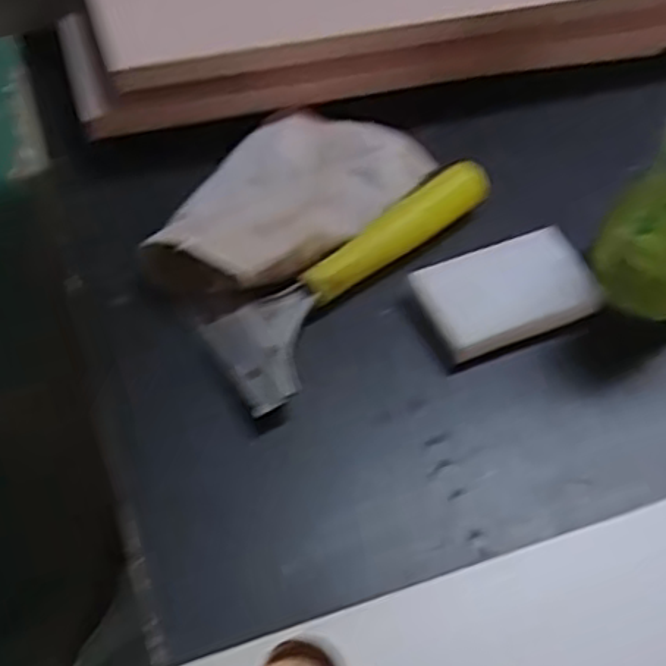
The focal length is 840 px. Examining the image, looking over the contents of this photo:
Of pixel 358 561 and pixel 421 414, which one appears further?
pixel 421 414

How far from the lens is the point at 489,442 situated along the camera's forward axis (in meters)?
0.458

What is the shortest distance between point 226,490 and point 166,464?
33 millimetres

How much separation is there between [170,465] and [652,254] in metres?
0.284

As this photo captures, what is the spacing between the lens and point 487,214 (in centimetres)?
56.3

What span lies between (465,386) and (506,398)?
2.4cm

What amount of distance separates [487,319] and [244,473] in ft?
0.540

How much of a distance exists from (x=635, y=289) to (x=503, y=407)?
108 millimetres

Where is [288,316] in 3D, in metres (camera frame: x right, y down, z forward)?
(-0.026, -0.010, 0.479)

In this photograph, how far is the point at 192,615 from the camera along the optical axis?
1.277 feet

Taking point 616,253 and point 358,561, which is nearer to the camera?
point 358,561

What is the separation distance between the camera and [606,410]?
487 millimetres

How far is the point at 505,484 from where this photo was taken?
0.442 metres

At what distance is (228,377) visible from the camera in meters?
0.455

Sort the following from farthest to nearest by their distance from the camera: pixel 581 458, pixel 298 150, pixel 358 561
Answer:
pixel 298 150 → pixel 581 458 → pixel 358 561

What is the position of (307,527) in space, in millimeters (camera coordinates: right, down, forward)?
(-13, 98, 424)

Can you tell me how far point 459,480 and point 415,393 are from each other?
0.190 ft

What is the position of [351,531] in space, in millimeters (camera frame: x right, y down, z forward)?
(9, 101, 425)

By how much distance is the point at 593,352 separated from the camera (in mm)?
510

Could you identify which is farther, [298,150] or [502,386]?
[298,150]

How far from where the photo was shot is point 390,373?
486 millimetres

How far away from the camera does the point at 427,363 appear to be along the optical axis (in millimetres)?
493

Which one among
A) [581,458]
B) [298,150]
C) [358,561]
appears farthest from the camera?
[298,150]
